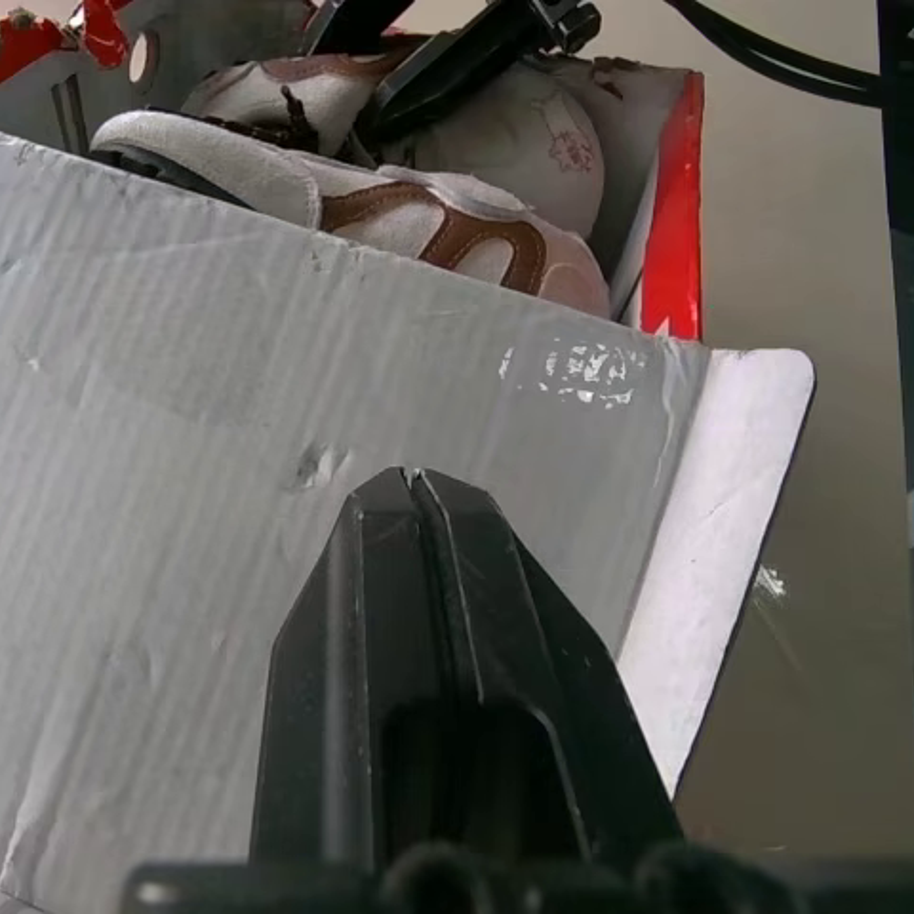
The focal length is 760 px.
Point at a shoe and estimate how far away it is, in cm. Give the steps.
Pixel: (456, 223)
Opposite edges: (113, 118), (596, 265)
Size in pixels = √((596 − 113)² + (265 − 118)²) = 505 px
Real size ≈ 11.8 cm
Distance = focal length × real size ÷ size in pixels = 760 × 11.8 ÷ 505 = 17.8 cm
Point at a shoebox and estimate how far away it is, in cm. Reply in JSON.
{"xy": [67, 404], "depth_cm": 13.2}
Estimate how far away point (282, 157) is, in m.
0.173
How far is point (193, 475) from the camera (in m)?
0.129
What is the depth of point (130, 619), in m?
0.127
